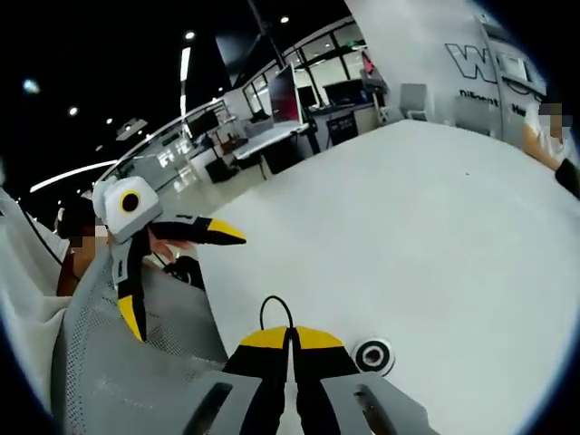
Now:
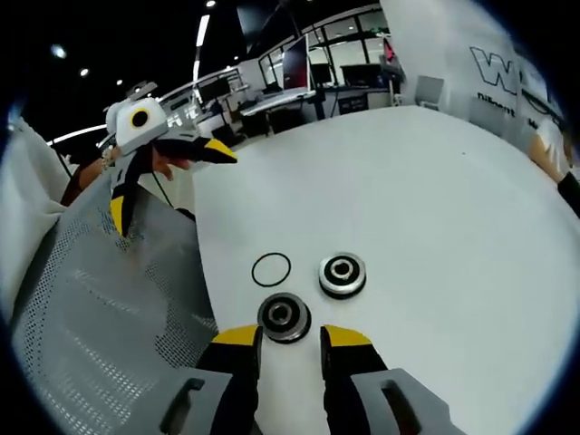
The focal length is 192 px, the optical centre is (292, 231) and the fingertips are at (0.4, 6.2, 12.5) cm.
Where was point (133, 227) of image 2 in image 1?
[149, 320]
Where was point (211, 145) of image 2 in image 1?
[214, 227]
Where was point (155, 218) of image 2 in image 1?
[165, 296]
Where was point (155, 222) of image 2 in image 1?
[166, 300]
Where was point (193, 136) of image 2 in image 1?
[191, 217]
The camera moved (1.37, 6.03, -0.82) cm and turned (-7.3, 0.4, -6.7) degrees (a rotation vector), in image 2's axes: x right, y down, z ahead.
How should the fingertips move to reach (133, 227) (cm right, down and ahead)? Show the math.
In image 1: (149, 320)
Lens distortion: too large to triangulate
Depth by eye ≈ 18.5 cm
Right of the camera ≈ -20.4 cm
Down from the camera ≈ -0.6 cm
From the fingertips = (right, down, depth) − fingertips = (-20.4, -0.6, 18.5) − (0.4, 6.2, 12.5) = (-20.8, -6.8, 6.0) cm
Between the fingers? no
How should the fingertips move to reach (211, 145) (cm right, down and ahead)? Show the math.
In image 1: (214, 227)
Lens distortion: too large to triangulate
Depth by eye ≈ 20.9 cm
Right of the camera ≈ -10.1 cm
Down from the camera ≈ -10.8 cm
From the fingertips = (right, down, depth) − fingertips = (-10.1, -10.8, 20.9) − (0.4, 6.2, 12.5) = (-10.5, -17.0, 8.4) cm
Between the fingers? no
